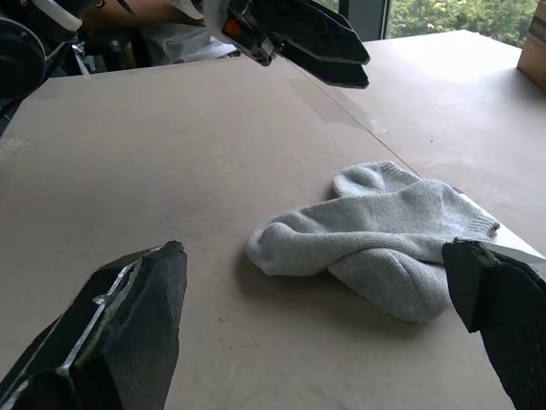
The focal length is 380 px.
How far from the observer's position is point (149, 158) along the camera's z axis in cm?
38.2

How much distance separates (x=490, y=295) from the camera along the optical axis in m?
0.081

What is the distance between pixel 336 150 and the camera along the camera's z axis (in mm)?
375

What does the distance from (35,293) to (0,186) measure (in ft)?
0.561

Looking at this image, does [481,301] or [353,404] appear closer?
[481,301]

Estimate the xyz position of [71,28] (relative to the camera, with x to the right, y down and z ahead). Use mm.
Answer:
(-150, -132, 283)

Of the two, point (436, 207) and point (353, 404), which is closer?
point (353, 404)

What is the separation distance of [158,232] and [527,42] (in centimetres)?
55.8

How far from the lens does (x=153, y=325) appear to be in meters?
0.074

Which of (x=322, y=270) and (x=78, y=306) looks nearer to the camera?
(x=78, y=306)

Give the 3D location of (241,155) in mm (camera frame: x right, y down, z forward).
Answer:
(-31, -49, 378)

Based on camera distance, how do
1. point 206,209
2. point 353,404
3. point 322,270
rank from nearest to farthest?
point 353,404 < point 322,270 < point 206,209

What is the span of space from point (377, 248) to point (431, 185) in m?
0.100

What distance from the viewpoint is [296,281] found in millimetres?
239

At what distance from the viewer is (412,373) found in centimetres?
18.4

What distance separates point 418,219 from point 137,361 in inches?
9.30

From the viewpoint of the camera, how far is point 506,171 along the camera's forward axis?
1.104 feet

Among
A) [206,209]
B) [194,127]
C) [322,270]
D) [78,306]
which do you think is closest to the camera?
[78,306]

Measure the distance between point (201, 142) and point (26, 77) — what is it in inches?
6.58

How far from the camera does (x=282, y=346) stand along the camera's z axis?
20.1 centimetres

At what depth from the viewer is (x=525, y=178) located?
32.7 centimetres

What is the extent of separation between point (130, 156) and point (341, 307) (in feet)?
0.907

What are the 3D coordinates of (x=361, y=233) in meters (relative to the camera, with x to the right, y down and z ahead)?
(0.056, 0.018, 0.236)
